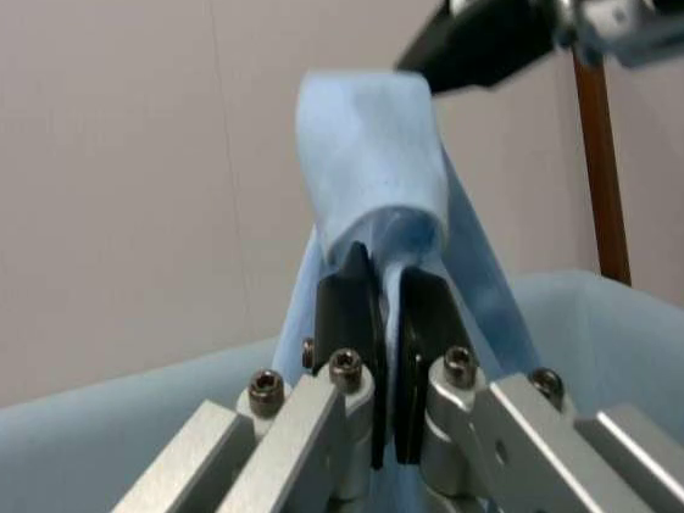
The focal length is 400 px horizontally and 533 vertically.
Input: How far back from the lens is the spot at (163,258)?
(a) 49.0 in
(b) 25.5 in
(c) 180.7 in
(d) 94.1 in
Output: (b) 25.5 in
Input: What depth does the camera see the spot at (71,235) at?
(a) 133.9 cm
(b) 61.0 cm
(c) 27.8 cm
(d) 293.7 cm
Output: (b) 61.0 cm
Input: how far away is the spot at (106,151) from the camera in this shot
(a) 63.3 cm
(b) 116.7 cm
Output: (a) 63.3 cm
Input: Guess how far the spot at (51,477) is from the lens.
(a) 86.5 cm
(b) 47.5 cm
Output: (b) 47.5 cm
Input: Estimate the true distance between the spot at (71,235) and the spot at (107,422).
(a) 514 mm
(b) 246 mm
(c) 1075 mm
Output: (b) 246 mm
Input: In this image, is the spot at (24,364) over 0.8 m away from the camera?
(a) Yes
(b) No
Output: (b) No
